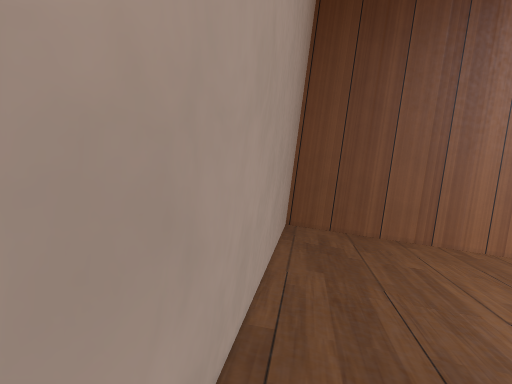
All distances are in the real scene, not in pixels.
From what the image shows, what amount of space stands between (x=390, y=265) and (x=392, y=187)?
1.595m

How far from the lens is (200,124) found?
573 mm

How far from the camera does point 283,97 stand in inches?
74.95

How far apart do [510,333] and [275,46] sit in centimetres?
176.2

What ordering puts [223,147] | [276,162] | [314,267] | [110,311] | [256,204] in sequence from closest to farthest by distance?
[110,311] → [223,147] → [256,204] → [276,162] → [314,267]

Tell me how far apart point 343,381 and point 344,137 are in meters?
3.514

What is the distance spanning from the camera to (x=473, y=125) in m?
4.115

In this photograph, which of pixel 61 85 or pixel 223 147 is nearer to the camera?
pixel 61 85

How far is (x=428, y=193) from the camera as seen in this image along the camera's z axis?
13.837 feet

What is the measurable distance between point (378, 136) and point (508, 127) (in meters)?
1.428

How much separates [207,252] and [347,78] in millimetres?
4037

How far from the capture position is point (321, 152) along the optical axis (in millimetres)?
4371

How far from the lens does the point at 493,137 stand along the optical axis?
13.422 ft

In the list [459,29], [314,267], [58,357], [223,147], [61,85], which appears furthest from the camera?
[459,29]

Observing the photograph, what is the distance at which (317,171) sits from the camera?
438.8cm

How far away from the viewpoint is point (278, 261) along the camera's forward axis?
8.446 feet

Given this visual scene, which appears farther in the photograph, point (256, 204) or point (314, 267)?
point (314, 267)

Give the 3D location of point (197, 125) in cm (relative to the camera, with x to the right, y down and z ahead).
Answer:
(-9.2, -10.4, 55.9)

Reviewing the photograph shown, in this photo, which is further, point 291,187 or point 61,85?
point 291,187

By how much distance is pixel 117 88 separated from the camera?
32.3 cm

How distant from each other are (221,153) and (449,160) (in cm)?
416.1

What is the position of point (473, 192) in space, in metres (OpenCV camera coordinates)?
(2.530, 0.006, 4.147)

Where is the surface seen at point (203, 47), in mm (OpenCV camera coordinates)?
(-79, -218, 537)
